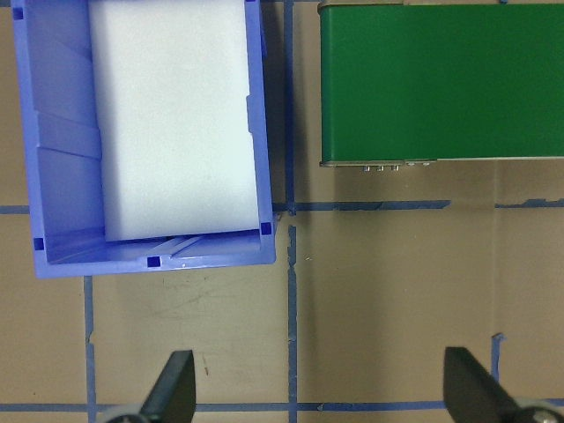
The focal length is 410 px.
depth to the spot at x=87, y=358 ... 48.7 centimeters
depth at the spot at x=106, y=321 ... 48.4 centimeters
measured depth of the spot at x=185, y=289 ... 48.1 centimeters
estimated 3D distance, the spot at x=215, y=20 to the spot at x=501, y=252 ... 41.1 centimeters
the spot at x=118, y=336 distance to camera ... 48.5 centimeters
depth of the spot at x=215, y=20 ... 43.1 centimeters
